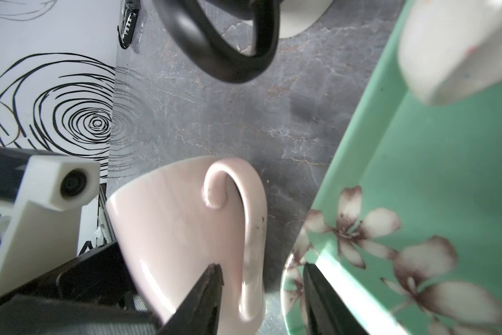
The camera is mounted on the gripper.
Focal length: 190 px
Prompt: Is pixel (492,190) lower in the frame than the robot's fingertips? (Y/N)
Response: N.

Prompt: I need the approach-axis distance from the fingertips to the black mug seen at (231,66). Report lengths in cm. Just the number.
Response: 0.8

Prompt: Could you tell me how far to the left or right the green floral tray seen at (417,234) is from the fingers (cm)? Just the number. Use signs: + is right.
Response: +6.7

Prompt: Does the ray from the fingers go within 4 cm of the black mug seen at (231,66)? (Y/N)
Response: N.

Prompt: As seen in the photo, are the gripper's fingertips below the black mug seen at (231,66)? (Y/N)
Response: Y.

